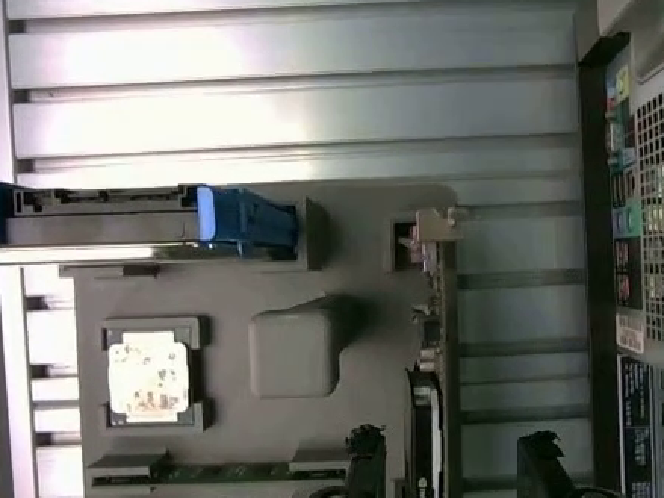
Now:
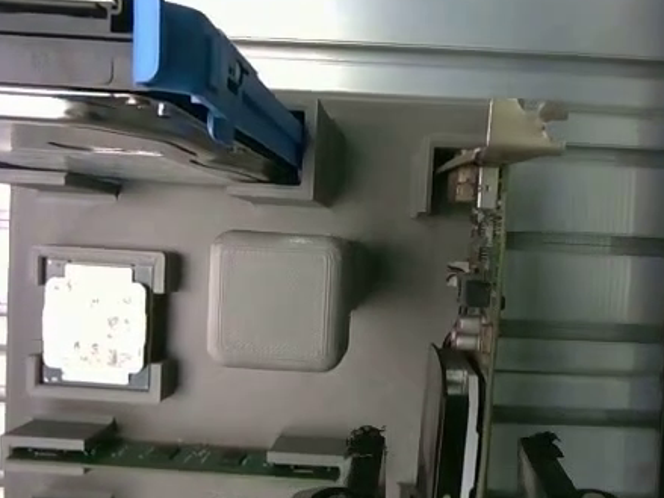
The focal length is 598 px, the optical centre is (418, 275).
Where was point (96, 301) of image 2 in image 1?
[147, 359]
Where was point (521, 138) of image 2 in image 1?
[440, 234]
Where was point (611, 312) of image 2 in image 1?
[546, 330]
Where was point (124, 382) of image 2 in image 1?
[174, 419]
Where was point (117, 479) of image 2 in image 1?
[174, 495]
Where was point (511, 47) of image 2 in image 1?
[449, 134]
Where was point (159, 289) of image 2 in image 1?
[195, 346]
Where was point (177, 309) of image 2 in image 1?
[210, 359]
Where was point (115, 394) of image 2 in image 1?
[168, 429]
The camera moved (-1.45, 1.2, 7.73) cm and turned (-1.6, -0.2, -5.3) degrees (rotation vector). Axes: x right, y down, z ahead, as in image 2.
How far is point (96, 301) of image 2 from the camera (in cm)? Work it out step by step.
In image 1: (147, 359)
Lens distortion: small
With the camera's turn undone = (147, 359) rotated by (1.6, 0.2, 5.3) degrees = (145, 317)
Parallax in x = 145 - 96 = 49 px
Pixels from centre = 145 - 418 = -273 px
Depth = (focal length × move right - pixels from centre × move ahead) / parallax = (598 × (-1.45) - (-273) × 7.73) / 49 = (-867.1 - (-2110.29)) / 49 = 1243.19 / 49 = 25.4 cm
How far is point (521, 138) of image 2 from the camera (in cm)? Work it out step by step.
In image 1: (440, 234)
Lens distortion: small
With the camera's turn undone = (440, 234) rotated by (1.6, 0.2, 5.3) degrees = (447, 220)
Parallax in y = 220 - 138 = 82 px
Pixels from centre = 220 - 275 = -55 px
Depth = (focal length × move down - pixels from centre × move ahead) / parallax = (598 × 1.2 - (-55) × 7.73) / 82 = (717.6 - (-425.15)) / 82 = 1142.75 / 82 = 13.9 cm
